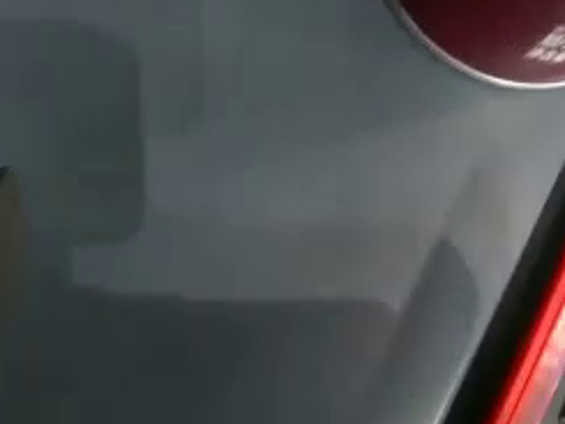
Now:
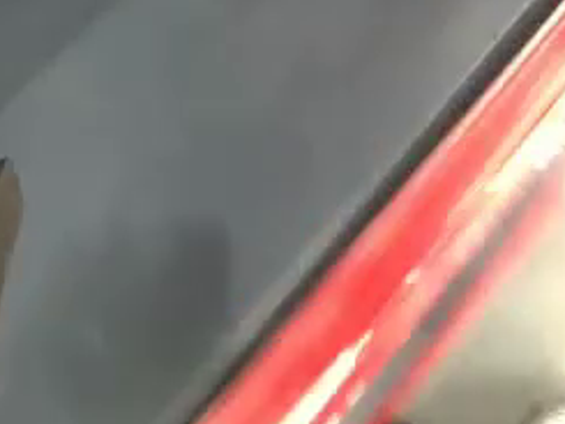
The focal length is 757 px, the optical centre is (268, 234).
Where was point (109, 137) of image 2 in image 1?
out of view
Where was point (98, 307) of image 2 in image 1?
out of view
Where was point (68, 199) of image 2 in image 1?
out of view
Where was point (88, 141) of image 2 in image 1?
out of view
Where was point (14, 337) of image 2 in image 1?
out of view
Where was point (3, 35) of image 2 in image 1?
out of view
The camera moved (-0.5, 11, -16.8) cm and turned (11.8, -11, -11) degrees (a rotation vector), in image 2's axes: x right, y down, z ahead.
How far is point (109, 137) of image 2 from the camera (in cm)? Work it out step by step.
Match in image 1: out of view, so can't triangulate
Estimated depth: about 31.4 cm
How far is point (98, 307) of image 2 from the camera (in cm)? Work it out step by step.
Match in image 1: out of view, so can't triangulate
Estimated depth: about 28.5 cm
